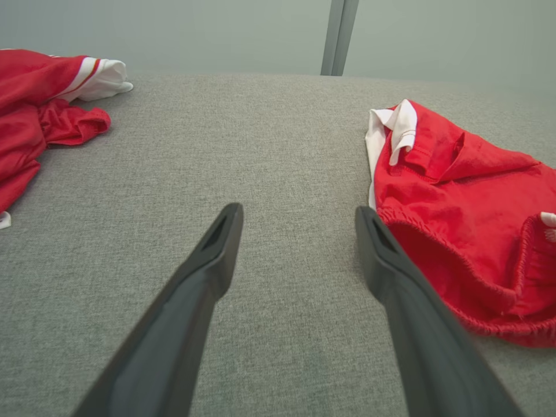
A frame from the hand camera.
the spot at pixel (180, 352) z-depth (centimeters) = 6.2
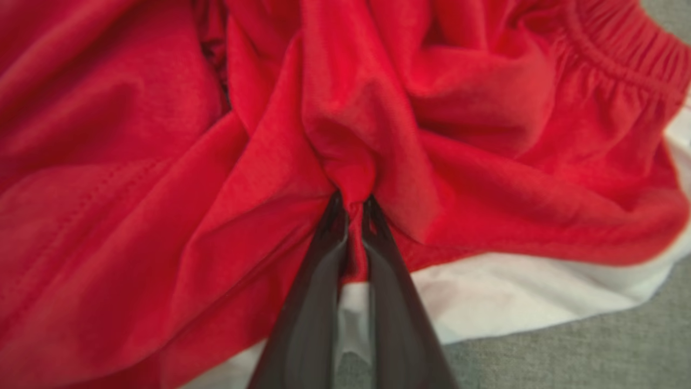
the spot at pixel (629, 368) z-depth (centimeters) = 10.0
